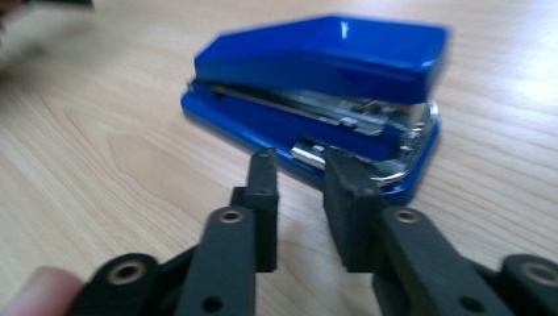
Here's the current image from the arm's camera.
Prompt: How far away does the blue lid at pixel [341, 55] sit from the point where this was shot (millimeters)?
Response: About 81 mm.

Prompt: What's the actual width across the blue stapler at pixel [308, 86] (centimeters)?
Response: About 6.0 cm.

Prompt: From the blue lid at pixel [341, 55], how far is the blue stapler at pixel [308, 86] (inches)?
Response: About 0.7 in.

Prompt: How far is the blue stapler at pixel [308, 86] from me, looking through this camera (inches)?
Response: About 3.8 in.

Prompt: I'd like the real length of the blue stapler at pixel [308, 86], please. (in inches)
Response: About 5.1 in.

